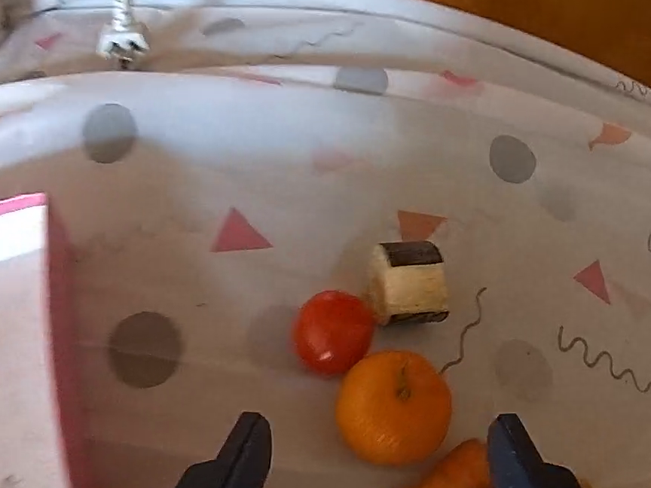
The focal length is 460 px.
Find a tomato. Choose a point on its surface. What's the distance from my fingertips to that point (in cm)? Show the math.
Where the fingertips would meet: at (378, 420), depth ≈ 13.1 cm
Tomato: at (334, 327), depth ≈ 16.3 cm
Forward = object depth − fingertip depth = 16.3 − 13.1 = 3.2 cm
Right of the fingertips ≈ -1.5 cm
Down from the fingertips ≈ -2.5 cm
Straight-line distance = √(forward² + right² + down²) = √(3.2² + (-1.5)² + (-2.5)²) = 4.3 cm
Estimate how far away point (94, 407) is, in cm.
14.2
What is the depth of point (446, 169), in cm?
24.6
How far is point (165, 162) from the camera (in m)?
0.20
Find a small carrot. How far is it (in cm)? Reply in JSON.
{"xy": [459, 480], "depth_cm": 15.0}
